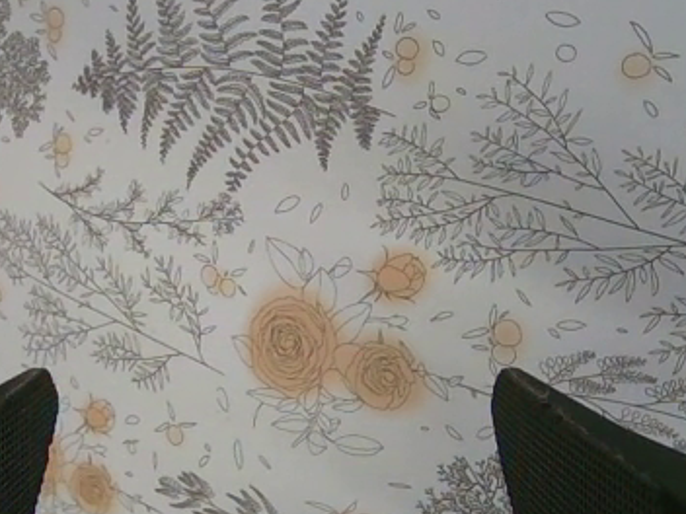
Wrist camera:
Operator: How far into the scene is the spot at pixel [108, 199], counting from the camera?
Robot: 35.3 centimetres.
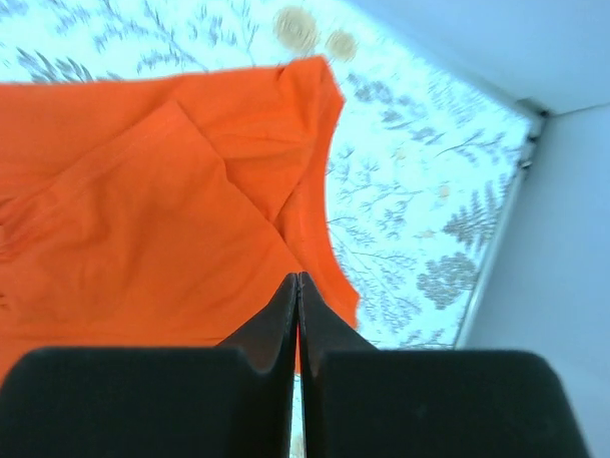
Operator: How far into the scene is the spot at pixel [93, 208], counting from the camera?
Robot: 26.8 centimetres.
